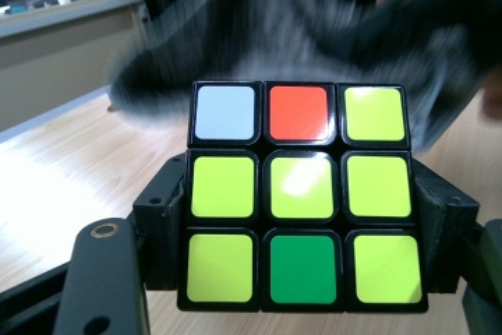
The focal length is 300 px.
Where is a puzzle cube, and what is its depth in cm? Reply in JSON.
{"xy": [301, 196], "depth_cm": 7.6}
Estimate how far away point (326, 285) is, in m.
0.069
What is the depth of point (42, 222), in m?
0.263
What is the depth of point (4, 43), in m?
1.227
